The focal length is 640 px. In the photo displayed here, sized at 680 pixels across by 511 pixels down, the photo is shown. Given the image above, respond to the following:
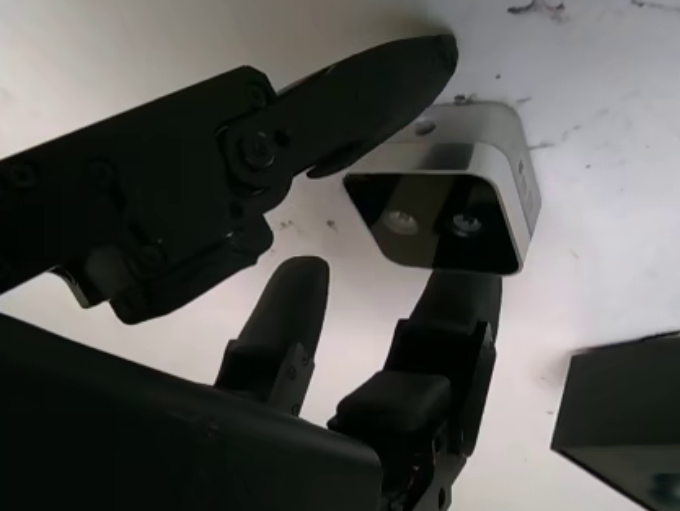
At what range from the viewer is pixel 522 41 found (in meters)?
0.136

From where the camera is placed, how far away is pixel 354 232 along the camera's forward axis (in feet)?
0.742

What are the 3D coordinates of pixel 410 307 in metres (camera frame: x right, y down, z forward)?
(0.028, 0.021, 0.258)

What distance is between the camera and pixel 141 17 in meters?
0.176

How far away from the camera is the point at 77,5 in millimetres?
182

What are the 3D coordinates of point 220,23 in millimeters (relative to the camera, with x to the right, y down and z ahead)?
(-31, -59, 166)

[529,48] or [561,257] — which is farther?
[561,257]

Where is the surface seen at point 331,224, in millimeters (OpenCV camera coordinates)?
(-3, -11, 228)

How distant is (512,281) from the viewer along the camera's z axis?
0.213 meters

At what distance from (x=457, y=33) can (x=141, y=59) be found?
0.325 ft

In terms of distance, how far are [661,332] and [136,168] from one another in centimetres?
18.2

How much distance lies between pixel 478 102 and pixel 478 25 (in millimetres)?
21

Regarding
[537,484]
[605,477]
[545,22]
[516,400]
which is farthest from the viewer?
[537,484]

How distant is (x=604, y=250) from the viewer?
0.182 m

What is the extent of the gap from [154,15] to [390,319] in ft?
0.504

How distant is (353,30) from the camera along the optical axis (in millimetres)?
151

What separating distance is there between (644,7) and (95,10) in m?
0.141

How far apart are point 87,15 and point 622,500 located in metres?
0.356

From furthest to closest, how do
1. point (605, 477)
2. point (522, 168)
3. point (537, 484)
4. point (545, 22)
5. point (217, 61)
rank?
1. point (537, 484)
2. point (605, 477)
3. point (217, 61)
4. point (522, 168)
5. point (545, 22)

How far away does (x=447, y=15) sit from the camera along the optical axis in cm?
13.8

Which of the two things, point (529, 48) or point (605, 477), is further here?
point (605, 477)

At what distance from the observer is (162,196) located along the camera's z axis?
0.084 m

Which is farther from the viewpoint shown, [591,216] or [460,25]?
[591,216]
